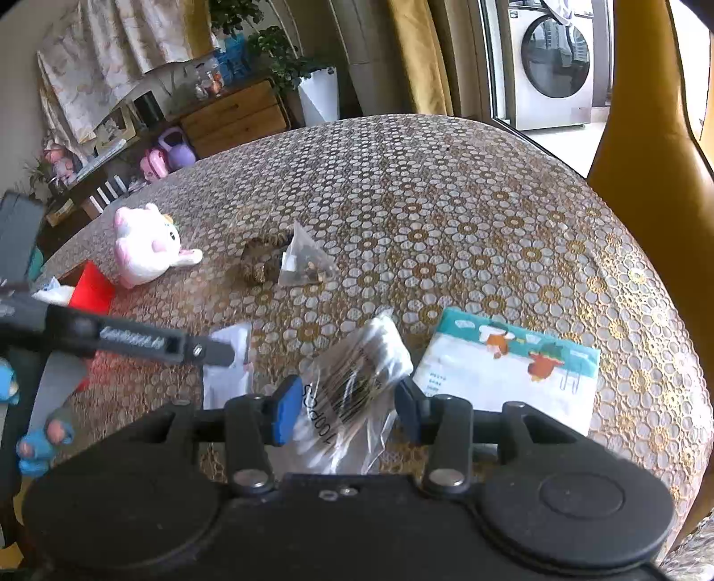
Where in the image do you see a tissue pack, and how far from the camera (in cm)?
[509, 371], 18.1 cm

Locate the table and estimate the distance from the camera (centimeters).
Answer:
(446, 201), 33.5 centimeters

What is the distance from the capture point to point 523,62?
1104 mm

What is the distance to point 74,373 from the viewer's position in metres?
0.152

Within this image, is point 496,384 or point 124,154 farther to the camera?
point 124,154

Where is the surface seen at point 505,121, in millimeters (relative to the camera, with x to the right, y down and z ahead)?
(772, -919, 1350)

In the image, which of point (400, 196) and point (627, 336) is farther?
point (400, 196)

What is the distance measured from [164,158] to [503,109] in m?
1.818

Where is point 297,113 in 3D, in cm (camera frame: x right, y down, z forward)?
(-28.8, -102.3, 155.0)

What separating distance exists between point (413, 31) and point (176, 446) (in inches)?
62.59

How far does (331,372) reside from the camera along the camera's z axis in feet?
0.499

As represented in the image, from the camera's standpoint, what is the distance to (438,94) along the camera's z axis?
128.4cm

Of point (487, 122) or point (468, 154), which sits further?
point (487, 122)

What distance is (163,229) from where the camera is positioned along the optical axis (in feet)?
1.154

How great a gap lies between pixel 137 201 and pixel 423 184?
0.646m

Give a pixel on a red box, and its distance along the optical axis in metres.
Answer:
(92, 288), 0.358 metres

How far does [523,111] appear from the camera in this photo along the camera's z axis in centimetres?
129.6

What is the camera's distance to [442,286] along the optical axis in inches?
10.47

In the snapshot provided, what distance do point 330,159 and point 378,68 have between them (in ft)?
4.222

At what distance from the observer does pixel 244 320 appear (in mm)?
297
